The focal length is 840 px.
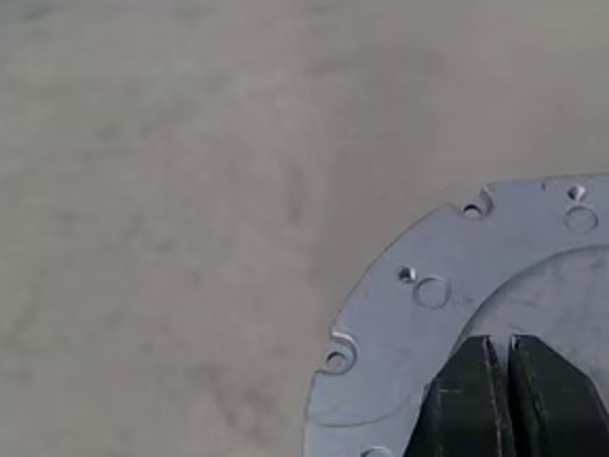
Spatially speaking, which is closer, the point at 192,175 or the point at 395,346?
the point at 395,346

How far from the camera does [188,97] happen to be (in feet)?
0.720

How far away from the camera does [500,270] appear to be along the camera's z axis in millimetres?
109

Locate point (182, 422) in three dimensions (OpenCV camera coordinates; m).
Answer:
(-0.024, 0.039, 0.170)

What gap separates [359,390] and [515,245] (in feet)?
0.095

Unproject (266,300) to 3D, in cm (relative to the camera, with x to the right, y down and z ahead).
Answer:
(-0.8, 1.5, 18.1)

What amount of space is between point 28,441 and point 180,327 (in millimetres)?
37

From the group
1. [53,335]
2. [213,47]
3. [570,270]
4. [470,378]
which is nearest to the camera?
[470,378]

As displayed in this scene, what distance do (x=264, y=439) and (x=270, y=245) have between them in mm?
45

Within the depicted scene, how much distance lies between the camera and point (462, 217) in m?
0.115

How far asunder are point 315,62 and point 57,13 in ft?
0.265

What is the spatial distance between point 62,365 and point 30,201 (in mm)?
48

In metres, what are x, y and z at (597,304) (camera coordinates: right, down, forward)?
(0.038, 0.010, 0.104)

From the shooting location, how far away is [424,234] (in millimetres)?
114

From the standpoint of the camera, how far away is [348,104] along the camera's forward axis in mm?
208

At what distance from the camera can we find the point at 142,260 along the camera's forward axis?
19.4cm

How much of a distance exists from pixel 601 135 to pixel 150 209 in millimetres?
107

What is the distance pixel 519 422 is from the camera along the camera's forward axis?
84 mm

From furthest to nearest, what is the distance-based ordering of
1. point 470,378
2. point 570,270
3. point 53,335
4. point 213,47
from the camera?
1. point 213,47
2. point 53,335
3. point 570,270
4. point 470,378

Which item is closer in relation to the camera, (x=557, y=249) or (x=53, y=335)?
(x=557, y=249)

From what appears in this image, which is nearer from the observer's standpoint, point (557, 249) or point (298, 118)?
point (557, 249)

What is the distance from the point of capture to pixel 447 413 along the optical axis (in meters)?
0.079

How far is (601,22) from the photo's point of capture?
0.678 ft
